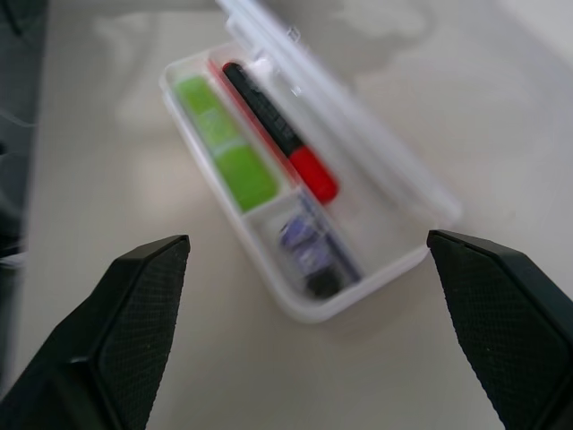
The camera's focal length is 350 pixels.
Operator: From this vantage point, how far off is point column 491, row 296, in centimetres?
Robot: roughly 7 cm
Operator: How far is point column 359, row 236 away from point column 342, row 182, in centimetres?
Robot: roughly 4 cm
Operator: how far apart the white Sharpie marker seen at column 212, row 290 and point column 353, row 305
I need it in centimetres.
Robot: This image doesn't seem to have a white Sharpie marker in it.
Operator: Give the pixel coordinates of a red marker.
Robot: column 278, row 132
